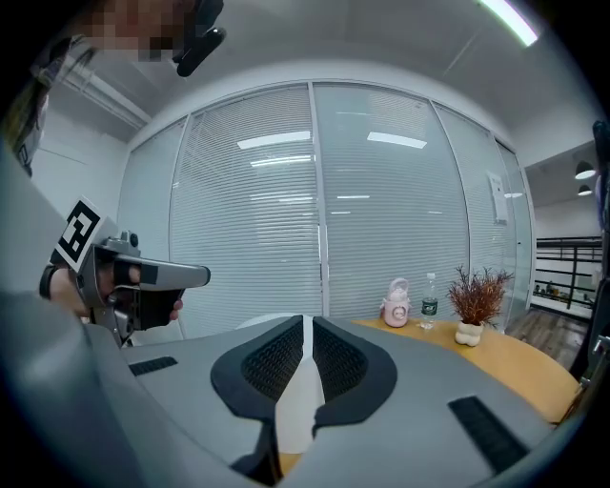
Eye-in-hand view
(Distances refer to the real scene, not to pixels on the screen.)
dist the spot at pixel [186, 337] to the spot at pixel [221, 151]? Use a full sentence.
Going straight from the spot at pixel [186, 337] to the spot at pixel [221, 151] covers 1.373 metres.
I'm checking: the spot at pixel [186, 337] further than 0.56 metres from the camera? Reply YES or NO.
YES
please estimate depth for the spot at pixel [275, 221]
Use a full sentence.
The z-distance from the camera to the spot at pixel [275, 221] is 0.761 metres.
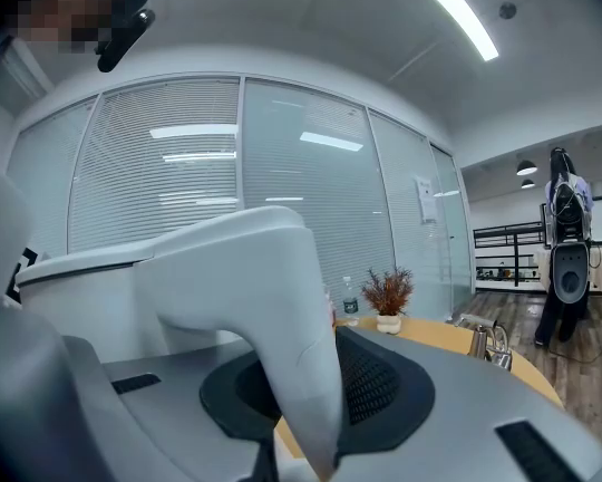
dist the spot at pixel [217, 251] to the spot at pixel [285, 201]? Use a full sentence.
Going straight from the spot at pixel [217, 251] to the spot at pixel [285, 201] covers 0.900 metres.
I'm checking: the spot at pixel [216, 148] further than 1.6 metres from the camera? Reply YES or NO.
NO
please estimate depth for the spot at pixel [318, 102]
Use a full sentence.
The z-distance from the camera to the spot at pixel [318, 102] is 1.071 metres.
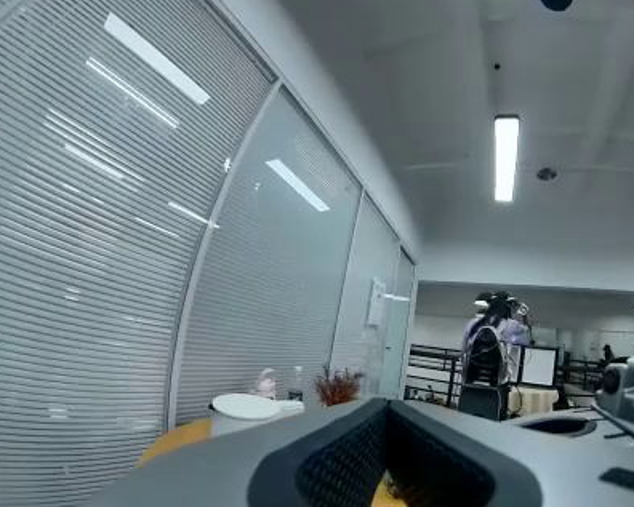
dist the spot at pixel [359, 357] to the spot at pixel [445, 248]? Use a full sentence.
Going straight from the spot at pixel [359, 357] to the spot at pixel [445, 248] covers 2.334 metres.
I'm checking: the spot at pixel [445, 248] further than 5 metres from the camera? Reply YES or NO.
NO
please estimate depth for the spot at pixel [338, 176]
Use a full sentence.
The z-distance from the camera to the spot at pixel [338, 176] is 1.712 metres.
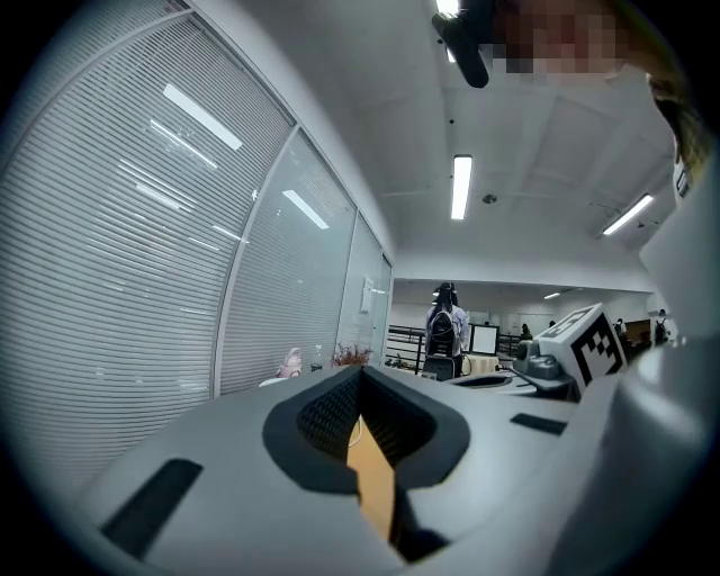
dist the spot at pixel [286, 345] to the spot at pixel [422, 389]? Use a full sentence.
Going straight from the spot at pixel [286, 345] to the spot at pixel [422, 389] covers 1.093 metres.
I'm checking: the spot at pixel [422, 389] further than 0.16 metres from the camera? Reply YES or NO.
NO
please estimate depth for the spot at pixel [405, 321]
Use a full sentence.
The z-distance from the camera to the spot at pixel [405, 321] is 4.975 metres.
